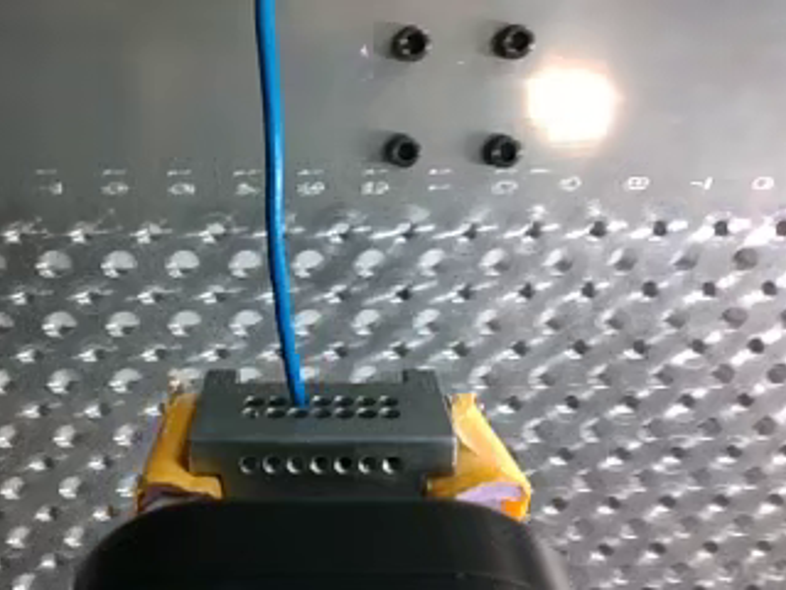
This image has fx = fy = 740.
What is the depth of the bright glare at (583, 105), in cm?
21.9
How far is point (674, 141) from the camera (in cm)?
22.5
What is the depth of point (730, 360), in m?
0.250
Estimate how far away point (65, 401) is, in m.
0.248
